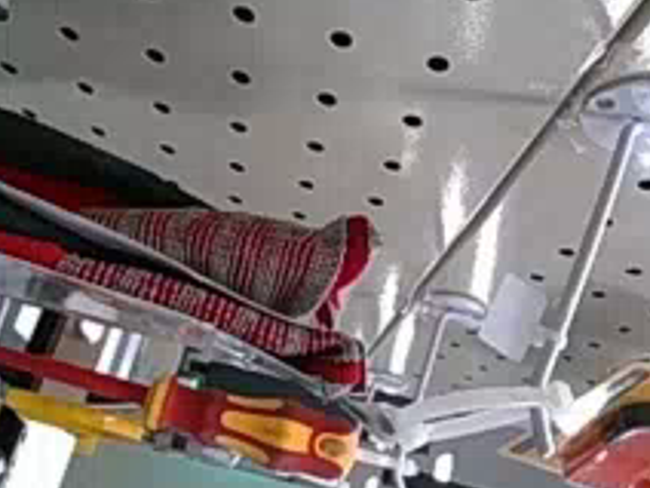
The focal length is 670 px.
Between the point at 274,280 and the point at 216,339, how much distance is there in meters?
0.02

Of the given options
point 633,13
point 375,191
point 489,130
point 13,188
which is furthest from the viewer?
point 375,191

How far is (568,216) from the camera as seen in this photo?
252mm

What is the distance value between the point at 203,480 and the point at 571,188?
279.7 cm

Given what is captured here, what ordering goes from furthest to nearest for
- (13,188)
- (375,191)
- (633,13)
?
(375,191)
(633,13)
(13,188)

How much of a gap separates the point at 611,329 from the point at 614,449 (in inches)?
2.27

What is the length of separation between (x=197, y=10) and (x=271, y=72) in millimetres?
30

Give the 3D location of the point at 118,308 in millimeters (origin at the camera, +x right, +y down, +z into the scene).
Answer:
(-41, 13, 130)

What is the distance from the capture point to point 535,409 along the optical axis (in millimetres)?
157

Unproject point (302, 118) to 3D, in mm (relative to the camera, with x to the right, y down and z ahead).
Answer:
(-8, -44, 230)

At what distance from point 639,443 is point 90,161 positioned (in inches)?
10.98

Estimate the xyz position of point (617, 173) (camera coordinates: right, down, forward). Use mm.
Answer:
(81, -19, 183)

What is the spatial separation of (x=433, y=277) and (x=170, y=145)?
0.470ft

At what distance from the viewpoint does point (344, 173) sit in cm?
25.7

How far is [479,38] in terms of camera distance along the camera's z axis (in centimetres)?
18.1

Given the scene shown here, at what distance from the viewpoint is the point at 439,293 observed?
1.130ft

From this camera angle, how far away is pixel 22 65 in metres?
0.23

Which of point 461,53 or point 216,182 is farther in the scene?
point 216,182

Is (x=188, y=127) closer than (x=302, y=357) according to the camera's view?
No

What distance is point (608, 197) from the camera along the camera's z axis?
0.591ft

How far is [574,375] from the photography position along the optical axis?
401 mm

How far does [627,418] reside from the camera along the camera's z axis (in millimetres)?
300
